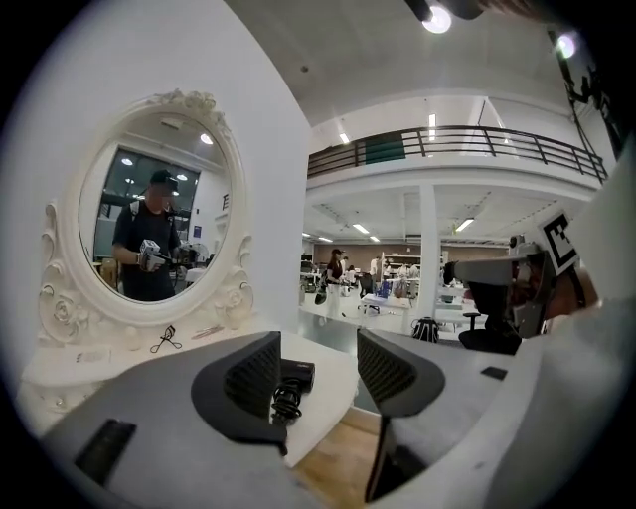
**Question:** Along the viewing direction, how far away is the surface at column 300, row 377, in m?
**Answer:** About 0.293 meters from the camera.

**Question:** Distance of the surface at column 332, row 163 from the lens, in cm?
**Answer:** The surface at column 332, row 163 sits about 307.1 centimeters away.

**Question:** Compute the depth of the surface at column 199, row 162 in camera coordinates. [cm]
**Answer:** Its depth is about 37.1 centimeters.

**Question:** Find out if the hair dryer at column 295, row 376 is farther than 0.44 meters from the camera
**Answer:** nope

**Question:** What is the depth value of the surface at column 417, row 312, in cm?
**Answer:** I'd say 187.2 centimeters.

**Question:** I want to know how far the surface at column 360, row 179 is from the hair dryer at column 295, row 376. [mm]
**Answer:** Looks like 2943 millimeters.

